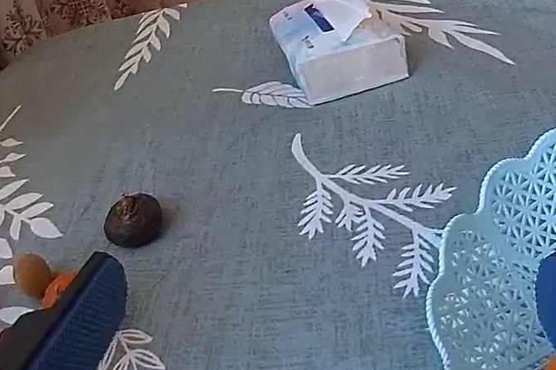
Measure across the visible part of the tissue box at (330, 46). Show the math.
Real span ≈ 9.0 cm
Opposite edges: (288, 59), (391, 29)
Span in the image = √((391 - 288)² + (59 - 29)²) = 107 px
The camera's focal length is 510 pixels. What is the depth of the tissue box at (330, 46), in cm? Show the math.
Distance from the camera = focal length × real span / span in the image = 510 × 9.0 / 107 = 42.9 cm
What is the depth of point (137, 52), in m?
0.579
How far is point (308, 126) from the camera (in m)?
0.395
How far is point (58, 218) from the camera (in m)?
0.347
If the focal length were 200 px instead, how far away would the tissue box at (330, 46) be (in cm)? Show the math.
Distance from the camera = focal length × real span / span in the image = 200 × 9.0 / 107 = 16.8 cm
